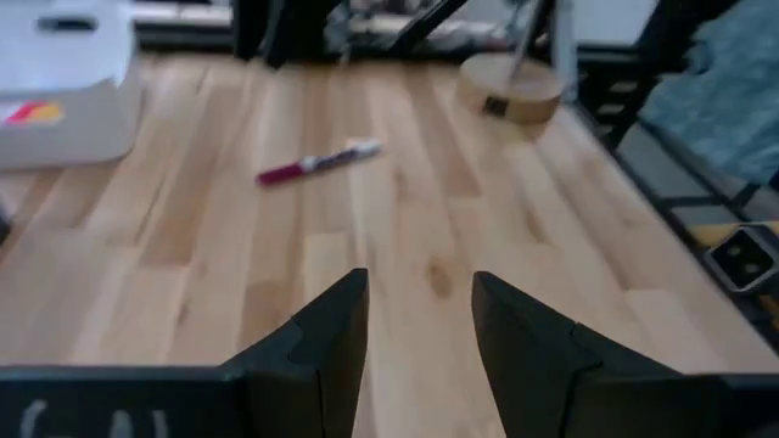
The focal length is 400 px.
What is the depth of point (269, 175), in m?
0.385
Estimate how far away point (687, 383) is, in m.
0.040
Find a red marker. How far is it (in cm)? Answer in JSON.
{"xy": [363, 150], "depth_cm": 43.1}
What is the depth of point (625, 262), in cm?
35.9
